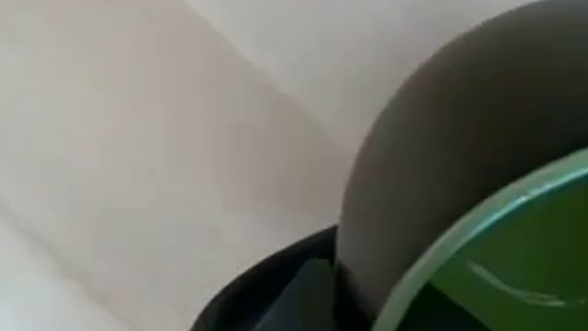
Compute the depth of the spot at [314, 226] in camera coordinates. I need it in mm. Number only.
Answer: 205
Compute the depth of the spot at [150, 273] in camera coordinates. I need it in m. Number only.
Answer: 0.208
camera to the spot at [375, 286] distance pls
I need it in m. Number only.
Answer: 0.081
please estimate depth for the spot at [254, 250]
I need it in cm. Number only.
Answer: 20.6
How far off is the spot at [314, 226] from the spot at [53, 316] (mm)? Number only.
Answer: 97
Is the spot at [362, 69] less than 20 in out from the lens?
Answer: Yes
